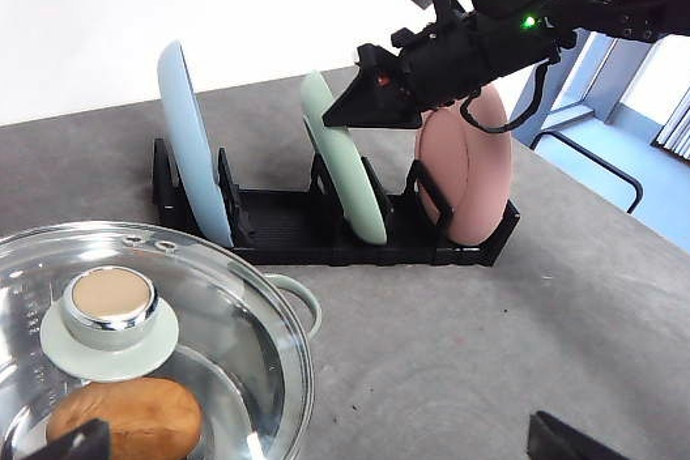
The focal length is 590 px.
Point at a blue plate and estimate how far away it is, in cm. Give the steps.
Location: (184, 124)
Endpoints: (172, 152), (208, 142)
Size in pixels = √((208 − 172)² + (152 − 142)²) = 37 px
True size ≈ 3.2 cm
Distance from the camera = focal length × true size ÷ size in pixels = 590 × 3.2 ÷ 37 = 51.0 cm
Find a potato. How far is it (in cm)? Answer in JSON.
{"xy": [152, 416], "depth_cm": 37.3}
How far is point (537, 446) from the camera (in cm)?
10.3
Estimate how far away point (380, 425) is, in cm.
53.0
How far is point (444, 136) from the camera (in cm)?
66.9
